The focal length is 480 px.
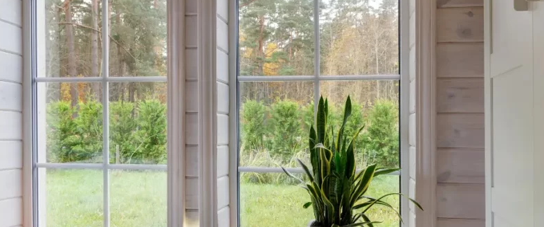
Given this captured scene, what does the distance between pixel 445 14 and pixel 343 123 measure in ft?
1.83

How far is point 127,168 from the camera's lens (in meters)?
2.16

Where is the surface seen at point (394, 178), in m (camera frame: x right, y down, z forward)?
(0.52, 0.28, 2.04)

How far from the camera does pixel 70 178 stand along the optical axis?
2.22m

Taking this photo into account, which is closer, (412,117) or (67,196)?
(412,117)

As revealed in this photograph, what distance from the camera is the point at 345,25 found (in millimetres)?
2081

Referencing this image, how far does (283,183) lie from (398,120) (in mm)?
561

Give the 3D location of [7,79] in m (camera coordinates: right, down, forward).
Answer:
(-1.17, -0.15, 2.15)

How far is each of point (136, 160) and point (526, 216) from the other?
5.28ft

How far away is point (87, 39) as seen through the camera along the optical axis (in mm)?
2210

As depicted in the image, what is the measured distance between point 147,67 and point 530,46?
159cm

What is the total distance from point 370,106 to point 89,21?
1.32m

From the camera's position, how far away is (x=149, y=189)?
2.15 meters

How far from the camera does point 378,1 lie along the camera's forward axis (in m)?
2.06

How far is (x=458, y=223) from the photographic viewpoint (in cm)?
179

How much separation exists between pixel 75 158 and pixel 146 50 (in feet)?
1.96

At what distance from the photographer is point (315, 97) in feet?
6.87

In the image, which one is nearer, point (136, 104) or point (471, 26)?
point (471, 26)

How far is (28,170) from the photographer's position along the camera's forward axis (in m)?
2.21

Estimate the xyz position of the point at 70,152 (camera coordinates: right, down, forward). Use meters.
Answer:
(-0.93, 0.18, 2.22)

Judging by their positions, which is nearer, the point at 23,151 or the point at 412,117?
the point at 412,117
